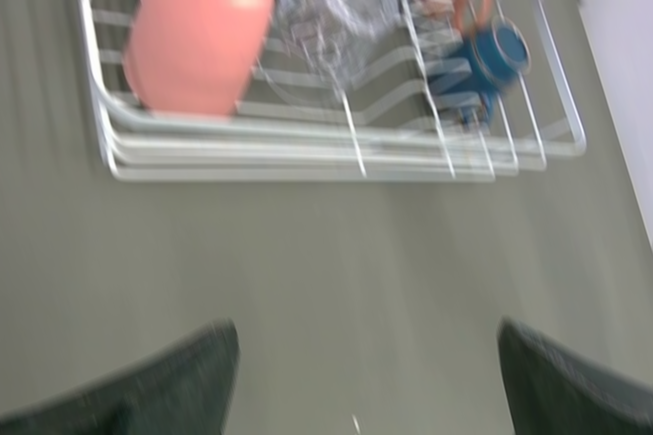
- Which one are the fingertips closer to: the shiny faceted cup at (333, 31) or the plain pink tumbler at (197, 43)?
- Nearer: the plain pink tumbler
